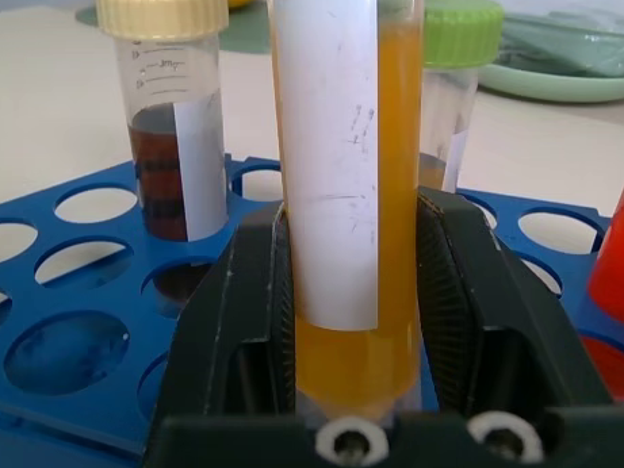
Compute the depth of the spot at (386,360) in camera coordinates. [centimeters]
Approx. 10.1cm
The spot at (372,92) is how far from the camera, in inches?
Approx. 3.3in
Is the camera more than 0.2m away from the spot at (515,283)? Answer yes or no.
No
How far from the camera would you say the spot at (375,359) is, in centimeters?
Approx. 10.0cm
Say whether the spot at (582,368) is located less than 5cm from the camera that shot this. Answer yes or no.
No
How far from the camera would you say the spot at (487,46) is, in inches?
Approx. 4.3in
